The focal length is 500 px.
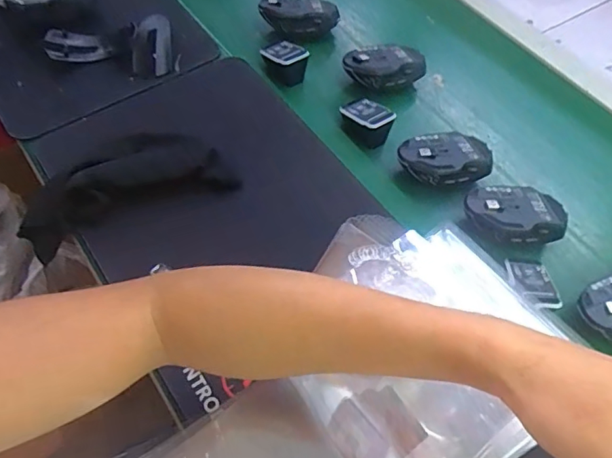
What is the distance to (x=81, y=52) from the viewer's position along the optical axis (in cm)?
73.5

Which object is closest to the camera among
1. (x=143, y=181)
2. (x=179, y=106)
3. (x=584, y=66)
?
(x=143, y=181)

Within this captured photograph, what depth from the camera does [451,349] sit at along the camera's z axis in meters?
0.266

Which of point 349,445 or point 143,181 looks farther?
point 143,181

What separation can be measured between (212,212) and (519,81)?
0.507 m

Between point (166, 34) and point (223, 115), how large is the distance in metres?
0.168

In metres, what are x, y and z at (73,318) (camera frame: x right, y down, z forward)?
(-0.145, 0.056, 0.313)

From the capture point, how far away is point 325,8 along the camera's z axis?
2.437 ft

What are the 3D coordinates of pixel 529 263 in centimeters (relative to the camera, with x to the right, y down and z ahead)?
(24.1, 3.7, 54.4)

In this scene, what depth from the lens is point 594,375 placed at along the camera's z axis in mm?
239

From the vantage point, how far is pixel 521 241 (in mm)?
559

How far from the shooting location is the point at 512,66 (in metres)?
0.779

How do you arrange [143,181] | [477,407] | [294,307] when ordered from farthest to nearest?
[143,181] → [477,407] → [294,307]

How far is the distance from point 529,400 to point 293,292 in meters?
0.142

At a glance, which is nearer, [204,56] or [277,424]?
[277,424]

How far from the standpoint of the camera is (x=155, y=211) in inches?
23.63

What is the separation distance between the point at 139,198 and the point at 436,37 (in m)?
0.547

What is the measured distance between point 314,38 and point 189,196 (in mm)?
335

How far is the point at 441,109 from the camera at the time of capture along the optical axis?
2.301 feet

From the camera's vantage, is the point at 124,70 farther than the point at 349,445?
Yes

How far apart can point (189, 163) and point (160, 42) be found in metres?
0.244

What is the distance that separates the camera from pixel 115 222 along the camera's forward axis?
595mm

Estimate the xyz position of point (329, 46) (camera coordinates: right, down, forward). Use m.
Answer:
(0.035, -0.278, 0.764)
